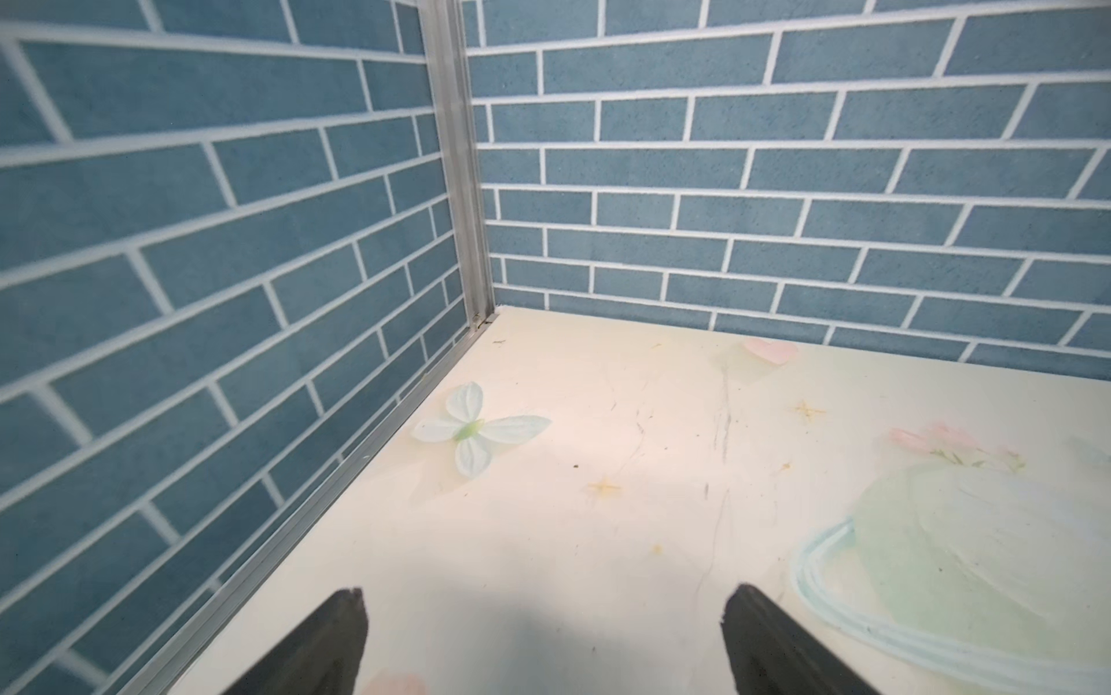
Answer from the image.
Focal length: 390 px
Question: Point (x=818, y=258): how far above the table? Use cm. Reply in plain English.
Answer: Measured up from the table, point (x=818, y=258) is at 7.9 cm.

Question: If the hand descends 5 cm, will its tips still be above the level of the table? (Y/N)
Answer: Y

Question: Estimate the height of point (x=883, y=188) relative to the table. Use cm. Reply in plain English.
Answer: Measured up from the table, point (x=883, y=188) is at 14.2 cm.

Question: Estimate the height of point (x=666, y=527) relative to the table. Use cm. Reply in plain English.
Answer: Point (x=666, y=527) is 0.0 cm above the table.

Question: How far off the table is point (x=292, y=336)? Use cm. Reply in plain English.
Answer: Measured up from the table, point (x=292, y=336) is at 7.6 cm.

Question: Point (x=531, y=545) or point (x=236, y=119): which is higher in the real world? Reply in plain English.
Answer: The one that's higher is point (x=236, y=119).

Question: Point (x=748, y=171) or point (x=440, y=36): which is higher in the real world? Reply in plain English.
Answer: Of point (x=748, y=171) and point (x=440, y=36), point (x=440, y=36) is higher.

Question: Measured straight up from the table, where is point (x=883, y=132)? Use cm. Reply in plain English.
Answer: Relative to the table, the height of point (x=883, y=132) is 18.4 cm.

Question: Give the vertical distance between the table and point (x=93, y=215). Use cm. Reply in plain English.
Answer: Relative to the table, the height of point (x=93, y=215) is 18.2 cm.

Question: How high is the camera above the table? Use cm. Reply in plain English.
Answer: The lens's height over the table is 22.3 cm.

